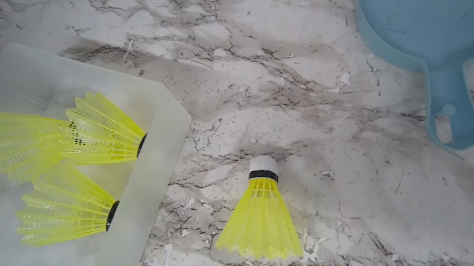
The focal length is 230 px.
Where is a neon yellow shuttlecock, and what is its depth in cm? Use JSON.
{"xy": [105, 139], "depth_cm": 19.2}
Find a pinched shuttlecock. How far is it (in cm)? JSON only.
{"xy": [22, 140], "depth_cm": 19.9}
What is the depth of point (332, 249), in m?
0.195
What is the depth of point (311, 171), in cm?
21.2
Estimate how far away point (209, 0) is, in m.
0.268
